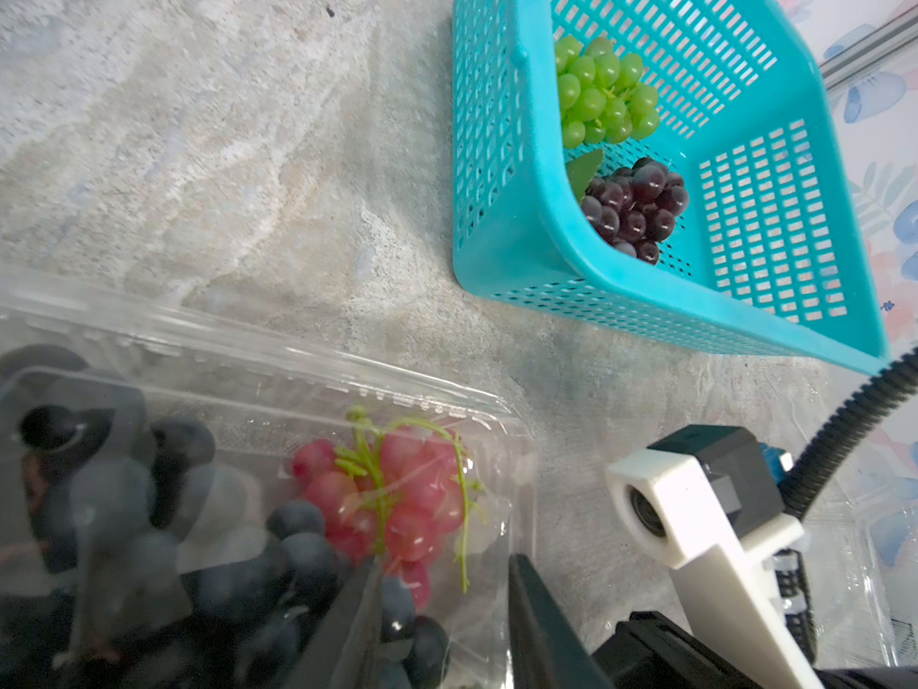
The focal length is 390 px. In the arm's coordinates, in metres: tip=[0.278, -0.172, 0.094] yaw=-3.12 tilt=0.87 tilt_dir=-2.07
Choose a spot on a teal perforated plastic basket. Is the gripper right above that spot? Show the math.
Teal perforated plastic basket: pixel (758, 283)
Going straight down, the gripper lands at: (346, 524)
Offset right in the image ≈ 0.337 m
Offset up in the image ≈ 0.163 m
Image right, in the arm's axes = (cos(yaw), sin(yaw)) = (cos(-3.12), sin(-3.12)) = (-1.000, -0.022)
Image up, in the arm's axes = (-sin(yaw), cos(yaw)) = (0.022, -1.000)
Move = offset right · image right + offset up · image up = 0.337 · (-1.000, -0.022) + 0.163 · (0.022, -1.000) = (-0.333, -0.170) m
New position = tip + move = (0.278, -0.172) + (-0.333, -0.170) = (-0.055, -0.342) m
Distance to move = √((-0.333)² + (-0.170)²) = 0.374 m
Lined up (within 0.02 m)? 0.374 ≥ 0.02, so no
